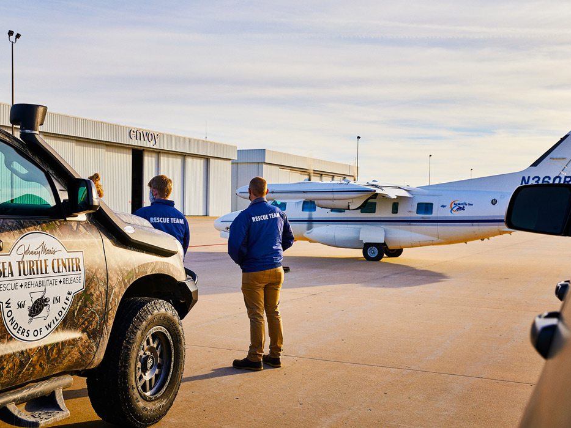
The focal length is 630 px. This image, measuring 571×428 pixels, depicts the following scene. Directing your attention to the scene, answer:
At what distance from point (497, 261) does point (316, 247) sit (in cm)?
770

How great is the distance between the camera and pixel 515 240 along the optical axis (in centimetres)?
3214

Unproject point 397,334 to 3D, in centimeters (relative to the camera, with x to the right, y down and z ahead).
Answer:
(147, 159, 837)

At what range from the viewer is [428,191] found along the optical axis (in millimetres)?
19654

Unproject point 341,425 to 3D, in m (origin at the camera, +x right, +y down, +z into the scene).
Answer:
(0.44, 1.64, 4.93)

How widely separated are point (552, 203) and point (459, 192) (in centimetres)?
1670

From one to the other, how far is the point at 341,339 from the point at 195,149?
46271 mm

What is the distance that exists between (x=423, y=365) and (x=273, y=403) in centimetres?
205

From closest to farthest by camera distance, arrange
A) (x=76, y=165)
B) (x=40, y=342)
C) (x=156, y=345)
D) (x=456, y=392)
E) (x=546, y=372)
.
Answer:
(x=546, y=372) → (x=40, y=342) → (x=156, y=345) → (x=456, y=392) → (x=76, y=165)

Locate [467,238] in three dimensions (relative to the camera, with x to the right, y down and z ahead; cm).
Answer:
(533, 73, 1876)

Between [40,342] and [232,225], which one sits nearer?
[40,342]

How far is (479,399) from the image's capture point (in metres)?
5.67

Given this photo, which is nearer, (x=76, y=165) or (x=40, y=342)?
(x=40, y=342)

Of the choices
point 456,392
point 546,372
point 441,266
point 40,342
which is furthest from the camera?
point 441,266

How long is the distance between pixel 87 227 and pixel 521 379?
4.51 metres

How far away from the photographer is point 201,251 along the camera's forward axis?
70.4 ft

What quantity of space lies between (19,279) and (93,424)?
1632 millimetres

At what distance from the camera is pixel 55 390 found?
4.16 meters

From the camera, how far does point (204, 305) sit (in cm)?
1025

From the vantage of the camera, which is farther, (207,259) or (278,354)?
(207,259)

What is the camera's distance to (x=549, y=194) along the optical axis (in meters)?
2.69

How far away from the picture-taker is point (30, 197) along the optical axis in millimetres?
4093

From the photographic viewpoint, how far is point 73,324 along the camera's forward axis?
414cm
